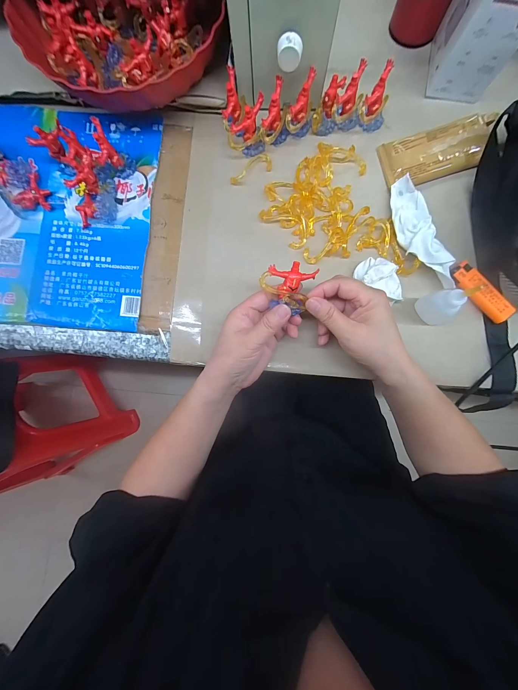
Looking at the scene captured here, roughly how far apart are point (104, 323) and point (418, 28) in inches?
21.42

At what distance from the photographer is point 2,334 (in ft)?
1.097

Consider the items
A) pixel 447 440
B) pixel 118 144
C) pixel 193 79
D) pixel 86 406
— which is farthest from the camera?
pixel 86 406

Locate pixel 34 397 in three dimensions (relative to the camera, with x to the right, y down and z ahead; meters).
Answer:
(-0.962, 0.226, 1.092)

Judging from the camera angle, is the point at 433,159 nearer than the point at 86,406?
Yes

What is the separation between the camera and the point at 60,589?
0.199m

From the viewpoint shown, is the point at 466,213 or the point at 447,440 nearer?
the point at 447,440

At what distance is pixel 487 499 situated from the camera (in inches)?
10.28

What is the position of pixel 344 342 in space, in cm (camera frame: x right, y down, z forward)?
(8.5, -0.2, 25.4)

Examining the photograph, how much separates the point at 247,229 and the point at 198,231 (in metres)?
0.062

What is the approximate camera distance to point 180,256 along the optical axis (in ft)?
1.067

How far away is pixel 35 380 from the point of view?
1.113 meters

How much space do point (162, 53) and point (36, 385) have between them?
1250 mm

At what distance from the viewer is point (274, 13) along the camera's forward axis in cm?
24.5

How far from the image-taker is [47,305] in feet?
1.061

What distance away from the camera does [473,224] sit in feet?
1.009

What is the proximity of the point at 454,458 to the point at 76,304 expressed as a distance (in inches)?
18.75

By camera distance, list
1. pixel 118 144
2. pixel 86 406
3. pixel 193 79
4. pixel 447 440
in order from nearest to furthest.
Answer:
pixel 447 440 < pixel 193 79 < pixel 118 144 < pixel 86 406

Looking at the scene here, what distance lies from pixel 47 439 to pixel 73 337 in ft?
2.050

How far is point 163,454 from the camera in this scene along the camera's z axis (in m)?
0.292

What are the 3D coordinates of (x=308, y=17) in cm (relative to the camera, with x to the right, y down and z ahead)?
(4.9, -32.1, 24.9)

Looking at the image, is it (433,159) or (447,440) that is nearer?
(447,440)

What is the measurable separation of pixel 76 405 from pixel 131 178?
106.1 centimetres
